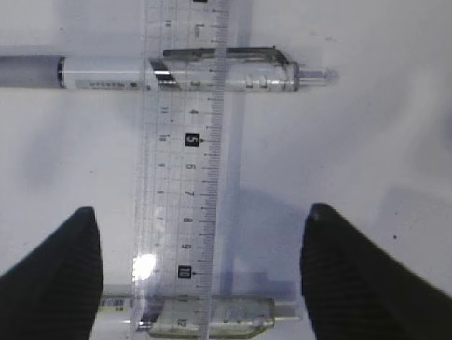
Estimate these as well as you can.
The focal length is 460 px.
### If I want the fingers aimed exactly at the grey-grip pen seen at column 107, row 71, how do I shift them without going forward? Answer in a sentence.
I'd say 3.1 centimeters left and 2.2 centimeters up.

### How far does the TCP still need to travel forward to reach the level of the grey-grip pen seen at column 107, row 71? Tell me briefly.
About 5.7 centimeters.

